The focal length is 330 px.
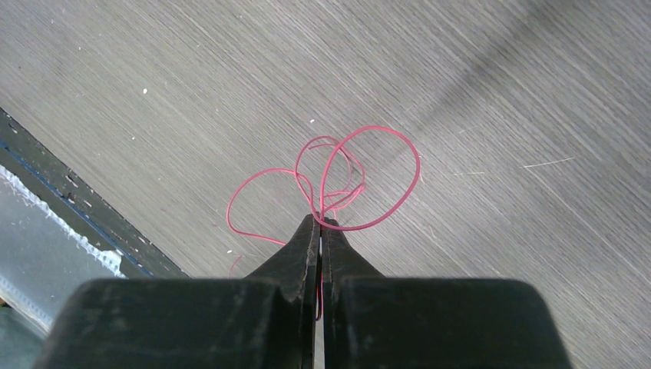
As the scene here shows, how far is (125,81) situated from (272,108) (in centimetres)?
16.2

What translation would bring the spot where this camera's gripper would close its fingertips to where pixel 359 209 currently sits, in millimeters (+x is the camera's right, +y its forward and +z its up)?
(31, 136, -4)

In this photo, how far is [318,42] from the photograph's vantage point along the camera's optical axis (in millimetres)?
235

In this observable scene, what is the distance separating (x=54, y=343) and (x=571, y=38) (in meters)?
0.24

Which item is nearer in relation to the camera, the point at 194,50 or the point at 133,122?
the point at 194,50

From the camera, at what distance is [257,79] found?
26.5 cm

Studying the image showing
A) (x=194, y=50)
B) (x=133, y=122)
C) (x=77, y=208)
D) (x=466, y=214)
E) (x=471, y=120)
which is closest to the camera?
(x=471, y=120)

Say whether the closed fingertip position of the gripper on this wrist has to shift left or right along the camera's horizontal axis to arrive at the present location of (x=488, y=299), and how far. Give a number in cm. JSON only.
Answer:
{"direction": "right", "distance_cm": 1.9}

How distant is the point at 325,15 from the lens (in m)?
0.23

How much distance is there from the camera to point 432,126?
0.760 ft

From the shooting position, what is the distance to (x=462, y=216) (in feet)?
0.83

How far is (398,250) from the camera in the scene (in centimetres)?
28.9

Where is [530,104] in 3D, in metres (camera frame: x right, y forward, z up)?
(0.126, 0.204, 0.050)

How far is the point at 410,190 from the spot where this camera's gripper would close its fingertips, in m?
0.13

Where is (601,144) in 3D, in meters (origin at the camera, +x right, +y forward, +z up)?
(0.167, 0.200, 0.025)

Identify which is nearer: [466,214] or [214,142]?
[466,214]

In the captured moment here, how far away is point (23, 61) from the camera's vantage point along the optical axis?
1.181 ft

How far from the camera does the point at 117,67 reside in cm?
31.4

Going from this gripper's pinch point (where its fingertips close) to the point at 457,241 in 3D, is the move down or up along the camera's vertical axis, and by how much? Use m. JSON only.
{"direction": "down", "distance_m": 0.028}

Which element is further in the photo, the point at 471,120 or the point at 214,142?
the point at 214,142

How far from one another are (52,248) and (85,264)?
2.80 inches

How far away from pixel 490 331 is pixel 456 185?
0.23m

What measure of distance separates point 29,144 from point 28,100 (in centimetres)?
7.4

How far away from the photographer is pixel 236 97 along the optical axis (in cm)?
28.0

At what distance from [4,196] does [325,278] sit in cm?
66.2

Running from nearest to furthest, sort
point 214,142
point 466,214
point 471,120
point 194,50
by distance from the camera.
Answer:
1. point 471,120
2. point 466,214
3. point 194,50
4. point 214,142

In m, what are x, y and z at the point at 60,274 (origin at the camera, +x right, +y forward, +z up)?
(-0.464, 0.570, -0.155)
